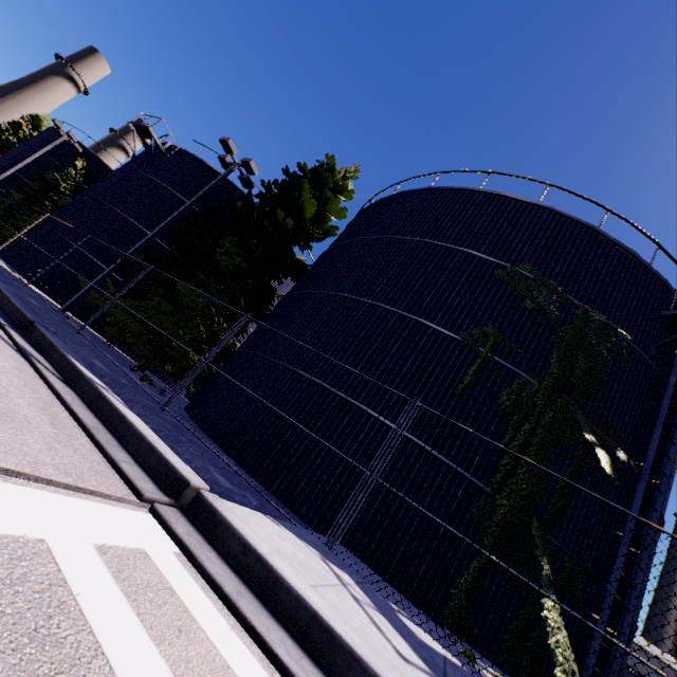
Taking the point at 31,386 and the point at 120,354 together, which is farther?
the point at 120,354

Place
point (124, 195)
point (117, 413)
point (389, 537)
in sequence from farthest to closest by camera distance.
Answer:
point (124, 195) → point (389, 537) → point (117, 413)

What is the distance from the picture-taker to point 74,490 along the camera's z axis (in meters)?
2.35

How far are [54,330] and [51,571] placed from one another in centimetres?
883

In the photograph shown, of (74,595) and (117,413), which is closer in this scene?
(74,595)

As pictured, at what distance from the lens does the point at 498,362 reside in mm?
9070

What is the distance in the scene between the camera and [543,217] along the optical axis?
1126cm

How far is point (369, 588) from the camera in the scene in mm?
4832

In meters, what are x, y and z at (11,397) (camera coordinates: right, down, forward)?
(-2.84, 0.51, 2.94)

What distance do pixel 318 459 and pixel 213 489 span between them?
12.1 ft

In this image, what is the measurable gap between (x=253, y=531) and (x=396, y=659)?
155 cm

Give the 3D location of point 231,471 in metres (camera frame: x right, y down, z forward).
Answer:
(-2.20, 2.72, 6.95)

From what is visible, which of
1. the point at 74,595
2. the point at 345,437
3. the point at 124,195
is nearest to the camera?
the point at 74,595

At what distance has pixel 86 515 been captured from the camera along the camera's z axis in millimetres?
2098

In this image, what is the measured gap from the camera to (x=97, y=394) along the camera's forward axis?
13.9 ft

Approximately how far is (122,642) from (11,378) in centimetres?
316

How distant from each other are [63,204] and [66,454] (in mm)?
35441

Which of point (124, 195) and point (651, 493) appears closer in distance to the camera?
point (651, 493)

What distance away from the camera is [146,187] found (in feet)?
69.4

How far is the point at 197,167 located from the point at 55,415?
75.7 feet

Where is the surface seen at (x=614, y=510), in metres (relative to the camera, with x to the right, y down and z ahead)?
(7.03, 4.38, 8.63)

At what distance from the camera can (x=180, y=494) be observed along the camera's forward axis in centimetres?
321

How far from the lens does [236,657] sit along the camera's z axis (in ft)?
6.13
